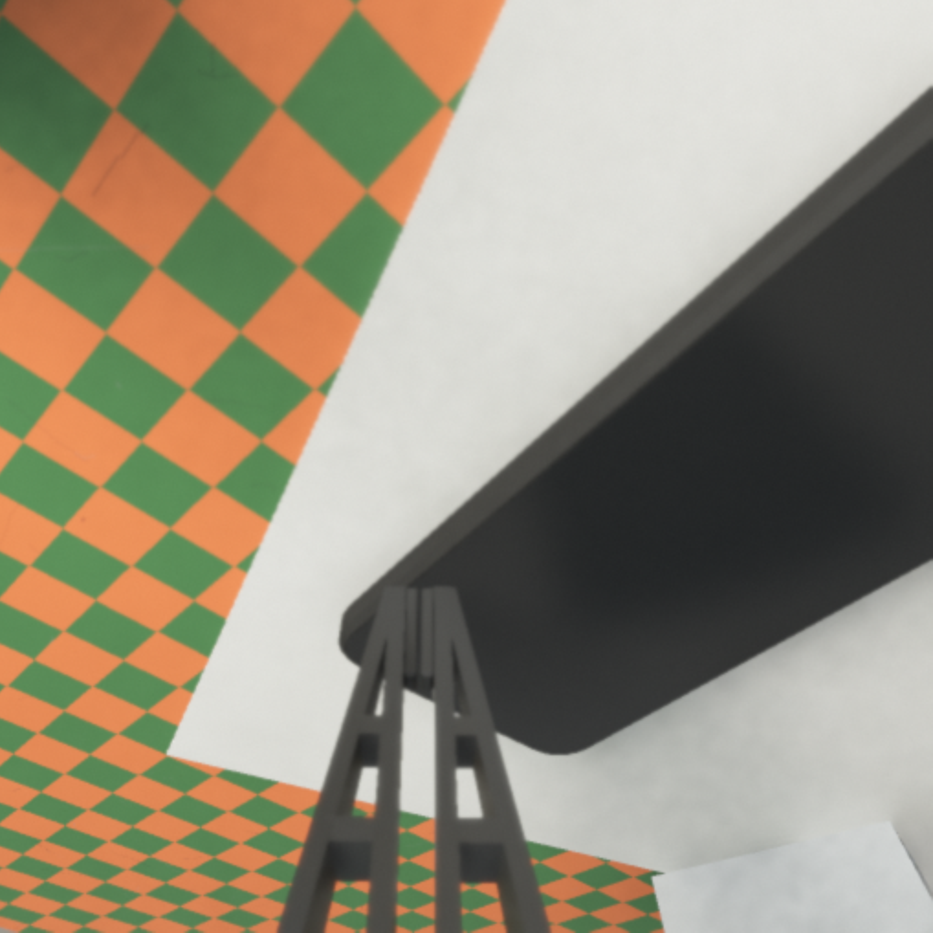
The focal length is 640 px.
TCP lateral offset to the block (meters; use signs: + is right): 0.12
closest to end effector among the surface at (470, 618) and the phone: surface at (470, 618)
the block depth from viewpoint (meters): 0.19
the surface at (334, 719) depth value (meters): 0.17
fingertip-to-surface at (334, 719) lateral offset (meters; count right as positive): -0.02
